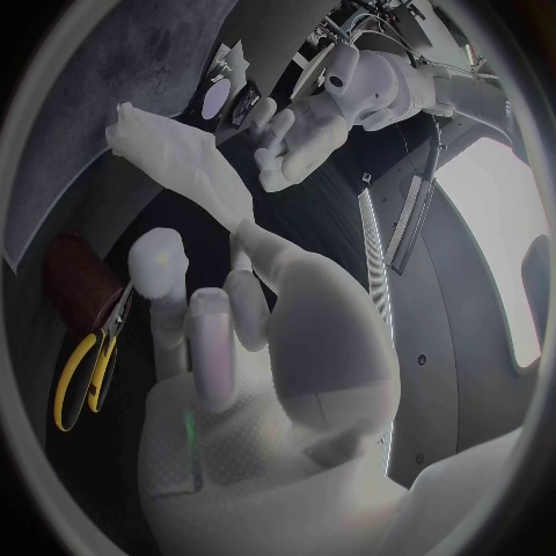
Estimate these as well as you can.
Prompt: In terms of distance from the camera, by what margin does point (378,241) exceed point (401,279), in feet? Answer in a sentence.
Response: The gap is 1.4 ft.

Prompt: For this image, determine the depth of point (396,172). [feet] Tell me briefly.
Response: Looks like 5.3 ft.

Prompt: Which one is closer to the lens, point (150,187) or point (380,220), in this image? Tell me briefly.
Response: Going with point (150,187).

Prompt: From point (378,241), how far is point (401,279), in feet? Tell me briefly.
Response: Somewhere around 1.8 ft.

Prompt: Point (394,189) or point (348,162), farther from camera? Tell me briefly.
Response: Probably point (348,162).

Prompt: how far is it point (380,220) to point (396,172)
[feet] Tell me briefly.
Response: Somewhere around 2.3 ft.

